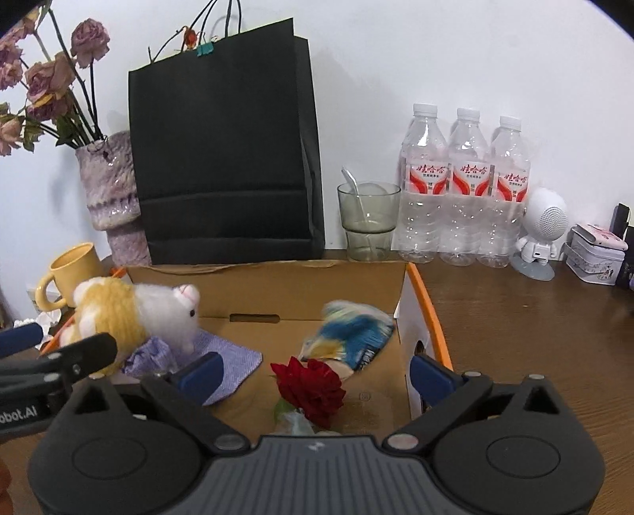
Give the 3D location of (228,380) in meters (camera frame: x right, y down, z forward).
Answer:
(-0.080, 0.085, 0.245)

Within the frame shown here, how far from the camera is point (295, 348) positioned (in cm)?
28.4

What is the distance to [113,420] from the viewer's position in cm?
5.3

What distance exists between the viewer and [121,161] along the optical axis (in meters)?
0.348

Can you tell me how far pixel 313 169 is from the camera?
1.148 ft

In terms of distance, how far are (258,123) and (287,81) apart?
5.8cm

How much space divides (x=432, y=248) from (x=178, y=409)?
0.411 m

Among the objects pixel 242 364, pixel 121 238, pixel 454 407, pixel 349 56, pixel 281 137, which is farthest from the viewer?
pixel 121 238

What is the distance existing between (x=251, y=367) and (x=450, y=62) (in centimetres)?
45.8

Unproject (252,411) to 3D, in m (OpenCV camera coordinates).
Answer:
(-0.054, 0.104, 0.223)

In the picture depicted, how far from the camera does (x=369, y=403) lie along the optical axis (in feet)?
0.744

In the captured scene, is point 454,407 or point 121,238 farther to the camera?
point 121,238

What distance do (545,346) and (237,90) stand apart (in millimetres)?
448

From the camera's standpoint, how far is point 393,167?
401 mm

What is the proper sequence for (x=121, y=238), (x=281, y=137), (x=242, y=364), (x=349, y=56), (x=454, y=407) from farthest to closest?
(x=121, y=238)
(x=349, y=56)
(x=281, y=137)
(x=242, y=364)
(x=454, y=407)

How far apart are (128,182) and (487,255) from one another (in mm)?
568

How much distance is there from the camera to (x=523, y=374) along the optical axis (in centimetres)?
22.7

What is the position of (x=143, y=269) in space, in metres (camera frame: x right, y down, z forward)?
(-0.206, -0.019, 0.306)

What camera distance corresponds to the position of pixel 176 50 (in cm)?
31.2

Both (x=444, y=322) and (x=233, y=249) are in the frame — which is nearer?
(x=444, y=322)

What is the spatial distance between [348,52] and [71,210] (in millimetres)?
711

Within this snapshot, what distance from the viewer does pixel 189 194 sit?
0.349 m
